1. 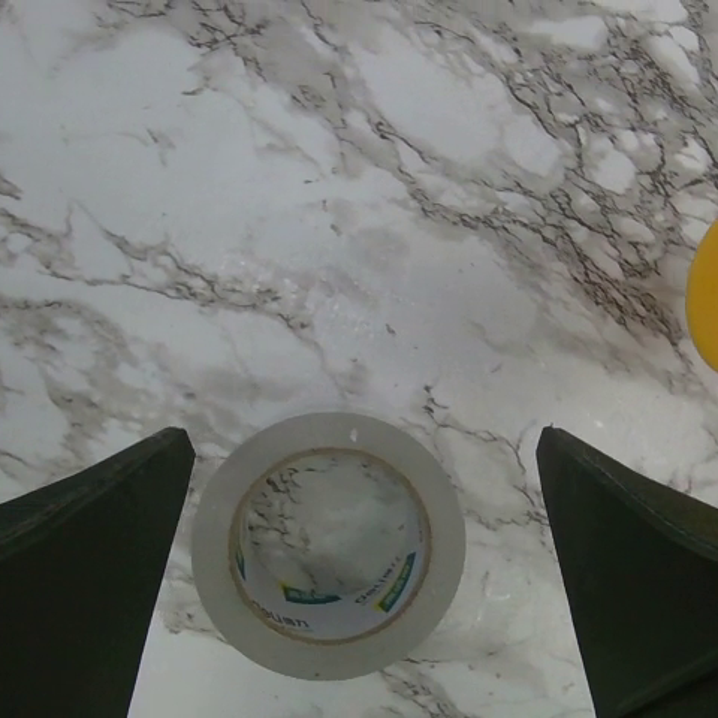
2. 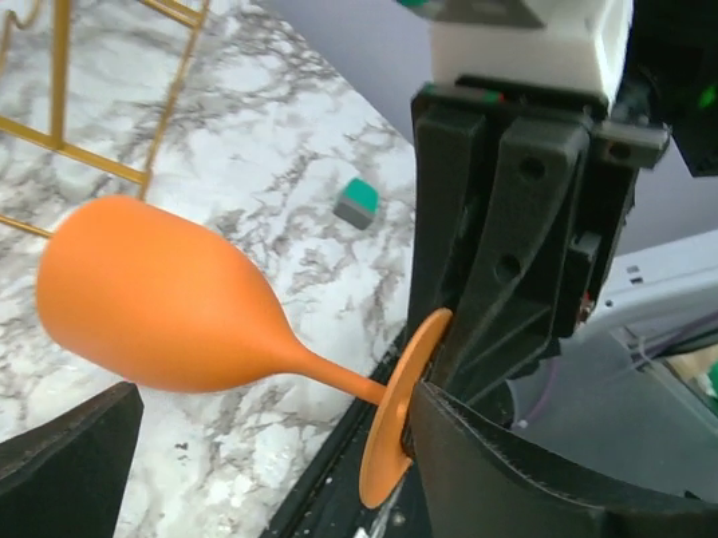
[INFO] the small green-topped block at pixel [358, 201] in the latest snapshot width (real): 4.7 cm
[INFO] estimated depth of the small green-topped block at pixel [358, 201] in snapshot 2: 58.8 cm
